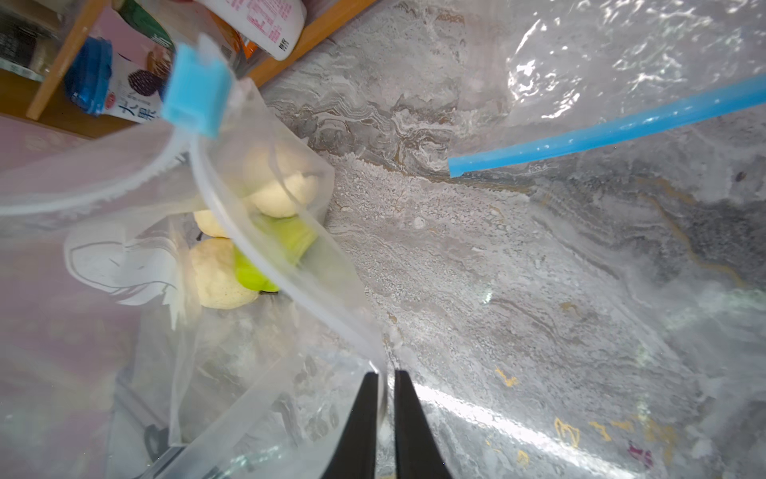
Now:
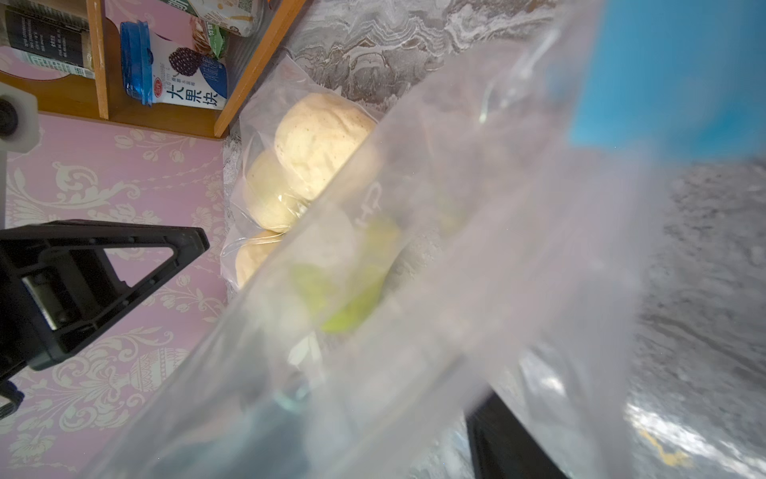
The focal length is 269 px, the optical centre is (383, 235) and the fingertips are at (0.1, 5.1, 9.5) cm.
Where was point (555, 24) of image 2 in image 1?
[452, 134]
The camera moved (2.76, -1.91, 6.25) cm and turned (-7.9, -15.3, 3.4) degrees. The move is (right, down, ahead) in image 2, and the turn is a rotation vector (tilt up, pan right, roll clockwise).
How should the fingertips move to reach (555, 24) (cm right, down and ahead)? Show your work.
Same point in image 1: (452, 134)
Lens distortion: small
With the camera's turn undone = (452, 134) rotated by (7.9, 15.3, -3.4) degrees = (536, 67)
Disparity in y = 67 - 24 = 43 px
Pixels from centre = 67 - 235 = -168 px
Depth = (focal length × move down - pixels from centre × move ahead) / disparity = (269 × (-1.91) - (-168) × 6.25) / 43 = (-513.79 - (-1050)) / 43 = 536.21 / 43 = 12.5 cm
Right of the camera ≈ 8.0 cm
Down from the camera ≈ -9.2 cm
From the fingertips = (right, down, depth) - fingertips = (8.0, -9.2, 12.5) - (0.1, 5.1, 9.5) = (7.9, -14.3, 3.0) cm
Would closing now pinch that exact spot? no
